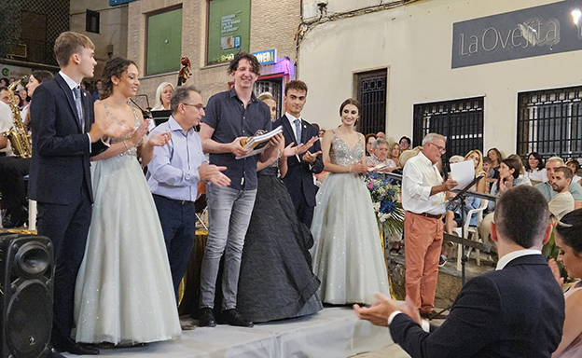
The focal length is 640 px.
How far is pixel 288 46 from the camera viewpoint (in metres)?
15.2

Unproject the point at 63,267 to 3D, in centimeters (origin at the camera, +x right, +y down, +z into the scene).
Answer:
(-120, 47, 337)

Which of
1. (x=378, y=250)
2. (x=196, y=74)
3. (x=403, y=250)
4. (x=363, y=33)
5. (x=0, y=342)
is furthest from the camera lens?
(x=196, y=74)

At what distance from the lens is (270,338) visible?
13.6 ft

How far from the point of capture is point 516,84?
10984mm

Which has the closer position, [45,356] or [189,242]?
[45,356]

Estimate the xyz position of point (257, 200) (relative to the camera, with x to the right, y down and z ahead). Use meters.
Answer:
(-0.25, 0.16, 4.75)

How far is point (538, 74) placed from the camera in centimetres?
1071

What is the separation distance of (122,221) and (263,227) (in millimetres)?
1345

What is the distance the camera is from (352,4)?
44.4ft

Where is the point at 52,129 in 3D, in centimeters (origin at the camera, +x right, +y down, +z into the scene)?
(-121, -25, 325)

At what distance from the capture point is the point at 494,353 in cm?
205

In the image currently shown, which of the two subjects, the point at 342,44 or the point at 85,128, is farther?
the point at 342,44

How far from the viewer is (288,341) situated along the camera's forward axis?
169 inches

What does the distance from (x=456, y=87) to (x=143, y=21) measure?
11117mm

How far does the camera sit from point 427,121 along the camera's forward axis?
1239 cm

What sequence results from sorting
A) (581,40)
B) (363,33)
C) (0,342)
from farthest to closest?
(363,33), (581,40), (0,342)

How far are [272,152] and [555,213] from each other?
403 cm

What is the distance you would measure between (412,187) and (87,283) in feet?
10.9

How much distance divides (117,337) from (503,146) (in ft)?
29.9

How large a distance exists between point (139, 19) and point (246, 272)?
1643 cm

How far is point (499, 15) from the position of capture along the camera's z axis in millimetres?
11211

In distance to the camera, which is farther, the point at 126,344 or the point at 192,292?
the point at 192,292
